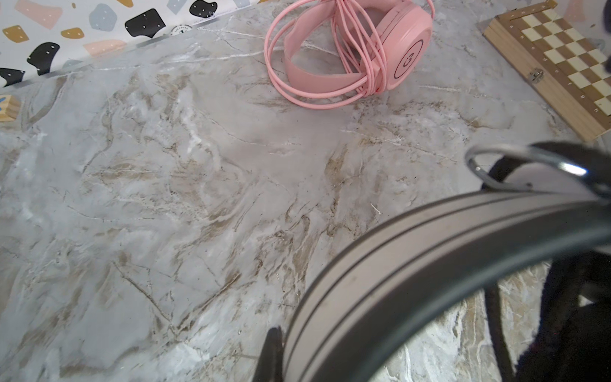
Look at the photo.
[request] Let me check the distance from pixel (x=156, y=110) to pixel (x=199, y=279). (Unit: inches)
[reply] Roughly 9.1 inches in a straight line.
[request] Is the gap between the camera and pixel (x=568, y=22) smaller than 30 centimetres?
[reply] No.
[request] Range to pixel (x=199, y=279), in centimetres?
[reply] Close to 26.5 centimetres.
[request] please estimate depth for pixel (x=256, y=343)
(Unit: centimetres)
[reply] That's 24.6 centimetres.
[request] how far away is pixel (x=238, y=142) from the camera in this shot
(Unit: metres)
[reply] 0.339 metres, roughly.
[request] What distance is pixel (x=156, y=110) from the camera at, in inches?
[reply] The camera is 13.7 inches from pixel (x=156, y=110).
